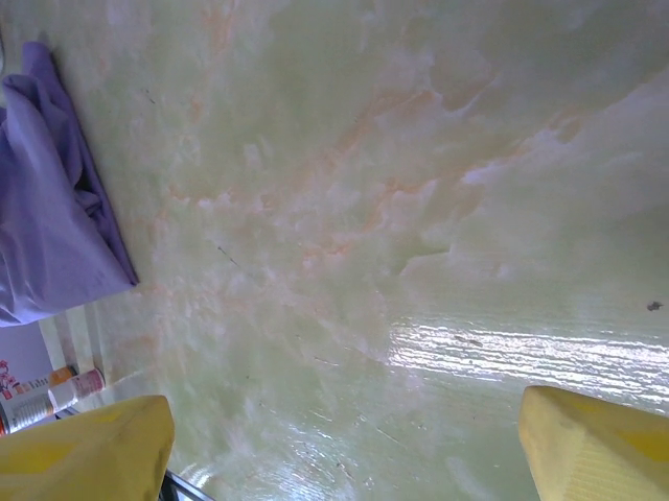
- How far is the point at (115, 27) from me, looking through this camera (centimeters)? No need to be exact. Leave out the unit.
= 28
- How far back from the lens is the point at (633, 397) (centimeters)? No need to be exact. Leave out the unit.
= 13
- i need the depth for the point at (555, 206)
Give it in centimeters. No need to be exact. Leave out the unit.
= 13
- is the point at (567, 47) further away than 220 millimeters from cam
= No.
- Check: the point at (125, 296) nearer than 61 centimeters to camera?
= Yes.
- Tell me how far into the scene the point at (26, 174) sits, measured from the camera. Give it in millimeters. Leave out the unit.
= 343
